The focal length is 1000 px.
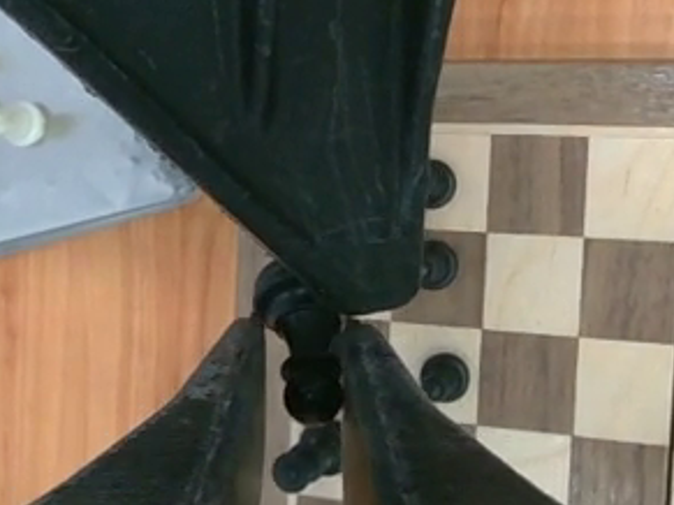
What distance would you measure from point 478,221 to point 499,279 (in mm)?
19

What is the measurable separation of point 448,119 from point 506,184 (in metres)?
0.028

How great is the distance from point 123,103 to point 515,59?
24.3 cm

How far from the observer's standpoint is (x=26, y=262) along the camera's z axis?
0.398m

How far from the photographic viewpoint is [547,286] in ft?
1.022

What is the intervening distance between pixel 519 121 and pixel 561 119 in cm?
1.3

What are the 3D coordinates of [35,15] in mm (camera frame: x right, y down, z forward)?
(-32, -25, 104)

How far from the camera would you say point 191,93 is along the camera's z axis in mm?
118

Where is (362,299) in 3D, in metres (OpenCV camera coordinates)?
(0.003, 0.006, 0.138)

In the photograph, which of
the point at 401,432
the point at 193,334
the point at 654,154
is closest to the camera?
the point at 401,432

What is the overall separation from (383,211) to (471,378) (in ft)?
0.640

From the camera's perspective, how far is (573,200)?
308 millimetres

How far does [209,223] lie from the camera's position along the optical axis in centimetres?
37.3

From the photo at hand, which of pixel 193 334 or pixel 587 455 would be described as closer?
pixel 587 455

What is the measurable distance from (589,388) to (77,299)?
19.8 cm

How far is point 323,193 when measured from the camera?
0.424ft

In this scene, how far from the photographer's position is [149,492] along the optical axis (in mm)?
84

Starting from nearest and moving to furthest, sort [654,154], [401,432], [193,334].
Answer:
[401,432] < [654,154] < [193,334]

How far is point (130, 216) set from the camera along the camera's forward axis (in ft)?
1.226

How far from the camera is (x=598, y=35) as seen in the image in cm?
32.8

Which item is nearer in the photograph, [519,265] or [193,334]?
[519,265]

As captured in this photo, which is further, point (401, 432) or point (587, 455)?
point (587, 455)

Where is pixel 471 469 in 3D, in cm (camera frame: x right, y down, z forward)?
(1.2, 2.0, 9.3)
